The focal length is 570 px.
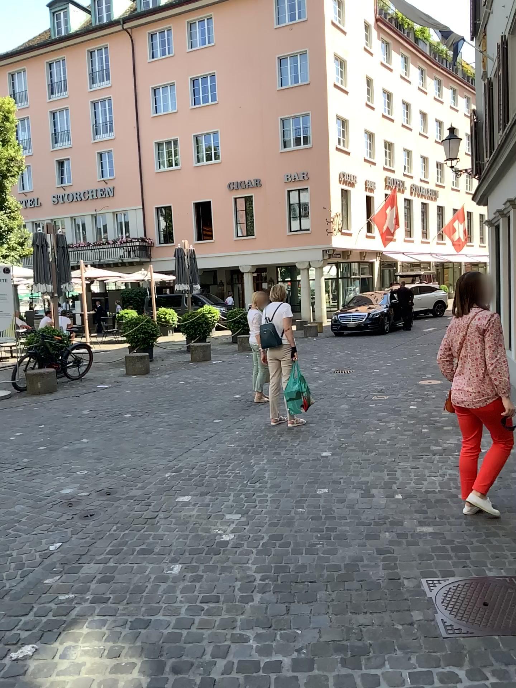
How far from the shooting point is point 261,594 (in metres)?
2.97

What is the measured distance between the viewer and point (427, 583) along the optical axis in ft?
9.71

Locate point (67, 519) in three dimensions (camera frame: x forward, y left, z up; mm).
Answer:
(4156, 1390, -1280)

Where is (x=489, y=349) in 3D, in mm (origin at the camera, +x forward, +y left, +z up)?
(3561, -1428, -46)

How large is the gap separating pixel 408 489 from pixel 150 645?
2387 mm

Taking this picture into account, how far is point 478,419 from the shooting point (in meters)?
3.73

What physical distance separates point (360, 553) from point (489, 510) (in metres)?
0.99

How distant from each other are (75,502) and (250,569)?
73.1 inches

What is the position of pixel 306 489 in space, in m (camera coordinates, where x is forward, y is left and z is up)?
(4.50, -0.37, -1.15)

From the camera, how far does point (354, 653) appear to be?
2.45m

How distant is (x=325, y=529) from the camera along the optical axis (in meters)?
3.72

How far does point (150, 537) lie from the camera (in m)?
3.75

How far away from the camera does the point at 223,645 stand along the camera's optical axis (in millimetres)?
2578

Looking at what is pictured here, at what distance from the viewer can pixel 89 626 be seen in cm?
278

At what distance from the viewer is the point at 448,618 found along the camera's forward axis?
104 inches
